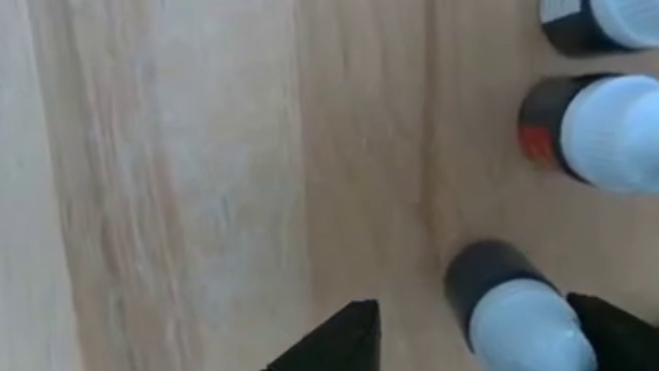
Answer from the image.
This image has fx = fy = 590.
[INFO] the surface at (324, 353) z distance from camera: 8 centimetres
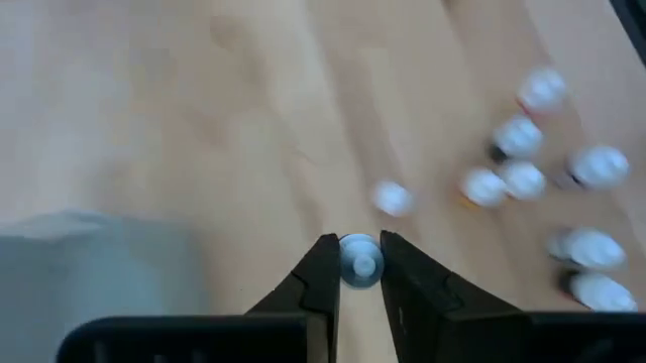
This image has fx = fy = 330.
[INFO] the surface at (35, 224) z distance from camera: 27 centimetres
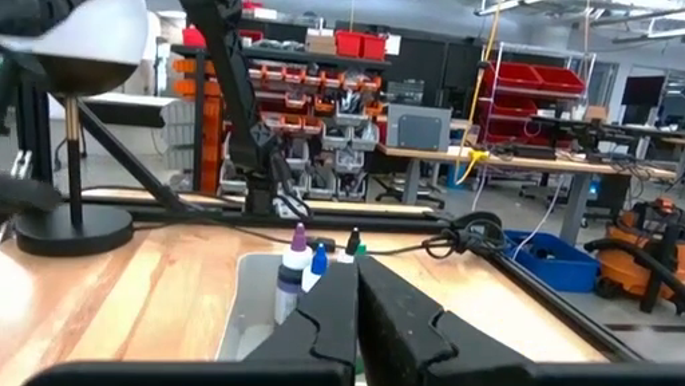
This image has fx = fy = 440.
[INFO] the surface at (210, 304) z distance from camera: 48 centimetres
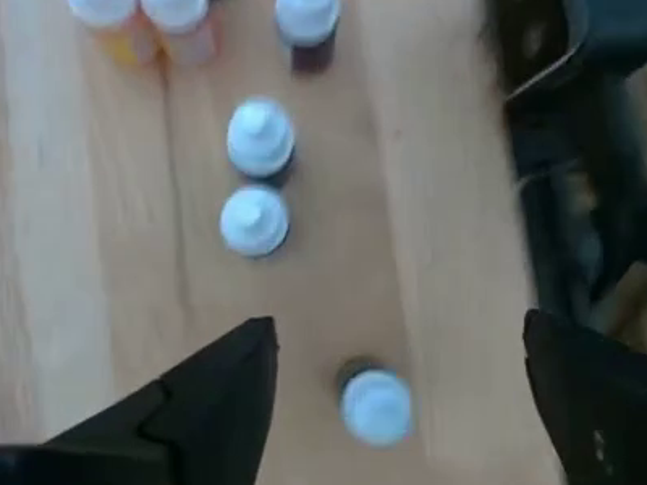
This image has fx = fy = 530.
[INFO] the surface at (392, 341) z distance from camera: 17 centimetres
